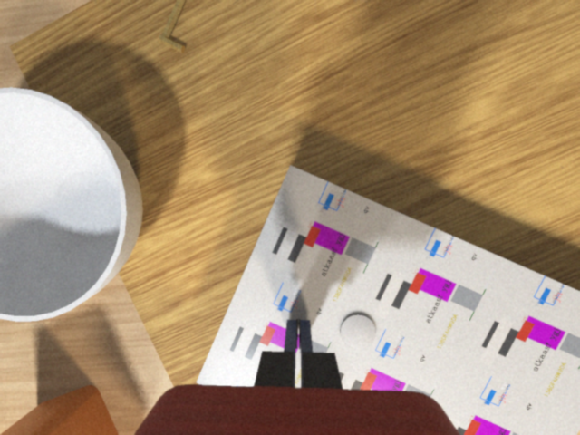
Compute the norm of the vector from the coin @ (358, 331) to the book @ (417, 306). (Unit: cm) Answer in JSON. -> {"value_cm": 4.1}
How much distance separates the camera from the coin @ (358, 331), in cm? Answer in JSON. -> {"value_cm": 17.2}
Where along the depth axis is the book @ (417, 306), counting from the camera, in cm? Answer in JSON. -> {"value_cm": 17.1}
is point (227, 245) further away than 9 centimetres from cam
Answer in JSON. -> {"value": true}
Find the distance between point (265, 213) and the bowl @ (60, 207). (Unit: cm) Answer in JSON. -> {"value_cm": 16.5}
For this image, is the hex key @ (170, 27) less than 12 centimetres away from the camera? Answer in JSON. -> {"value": false}
